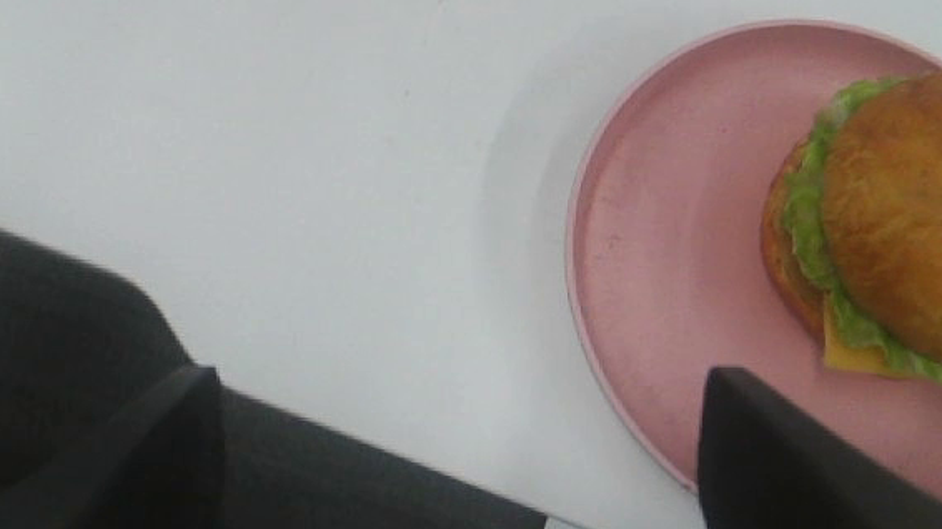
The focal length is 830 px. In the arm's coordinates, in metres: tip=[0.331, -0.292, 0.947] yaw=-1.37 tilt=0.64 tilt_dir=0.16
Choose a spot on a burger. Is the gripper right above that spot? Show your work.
Burger: at (897, 232)
Going straight down, the gripper lands at: (436, 431)
Gap right in the image ≈ 0.127 m
Gap up in the image ≈ 0.054 m
Image right, in the arm's axes = (cos(yaw), sin(yaw)) = (cos(-1.37), sin(-1.37)) = (0.199, -0.980)
Image up, in the arm's axes = (-sin(yaw), cos(yaw)) = (0.980, 0.199)
Move = gap right × image right + gap up × image up = 0.127 × (0.199, -0.980) + 0.054 × (0.980, 0.199) = (0.078, -0.114) m
Target = tip + move = (0.331, -0.292) + (0.078, -0.114) = (0.409, -0.406) m
Distance to move = √(0.078² + (-0.114)²) = 0.138 m
Lined up (within 0.02 m)? 0.138 ≥ 0.02, so no
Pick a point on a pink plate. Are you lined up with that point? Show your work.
Pink plate: at (664, 242)
Going straight down, the gripper lands at: (436, 431)
Gap right in the image ≈ 0.092 m
Gap up in the image ≈ 0.074 m
Image right, in the arm's axes = (cos(yaw), sin(yaw)) = (cos(-1.37), sin(-1.37)) = (0.199, -0.980)
Image up, in the arm's axes = (-sin(yaw), cos(yaw)) = (0.980, 0.199)
Move = gap right × image right + gap up × image up = 0.092 × (0.199, -0.980) + 0.074 × (0.980, 0.199) = (0.091, -0.075) m
Target = tip + move = (0.331, -0.292) + (0.091, -0.075) = (0.422, -0.367) m
Distance to move = √(0.091² + (-0.075)²) = 0.118 m
Lined up (within 0.02 m)? 0.118 ≥ 0.02, so no
